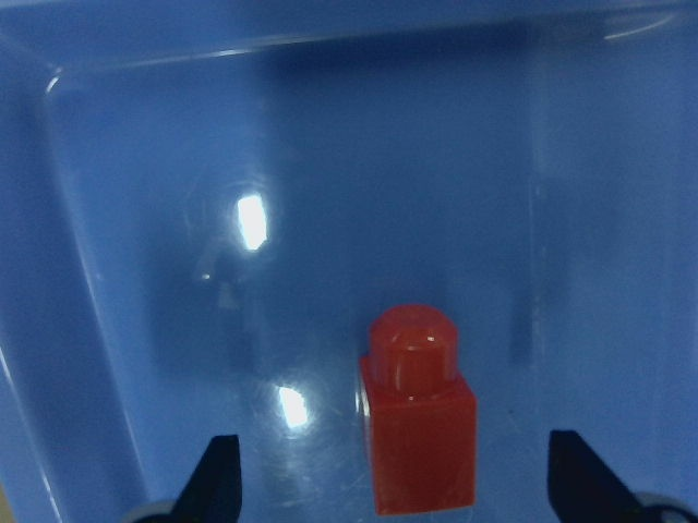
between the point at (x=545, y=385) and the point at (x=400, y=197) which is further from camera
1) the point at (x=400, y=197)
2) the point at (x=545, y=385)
2
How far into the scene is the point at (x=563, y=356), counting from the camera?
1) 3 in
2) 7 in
2
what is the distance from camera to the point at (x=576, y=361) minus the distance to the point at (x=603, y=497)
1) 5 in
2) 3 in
2
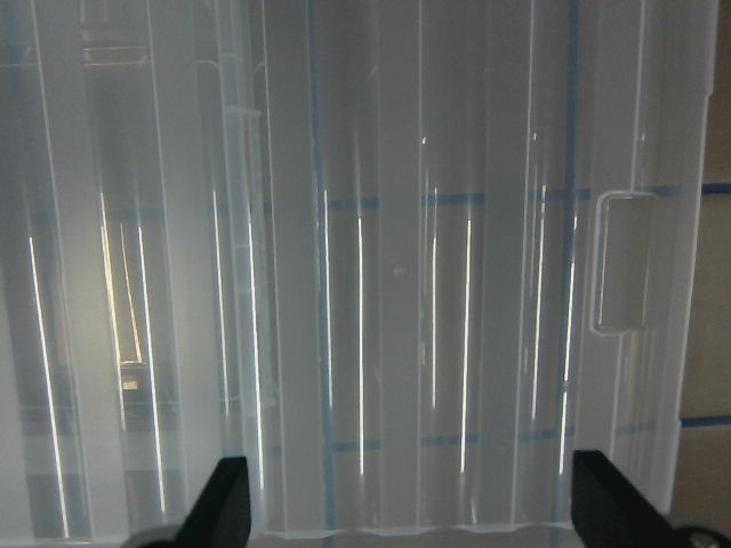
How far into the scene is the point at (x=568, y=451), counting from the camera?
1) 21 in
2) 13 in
1
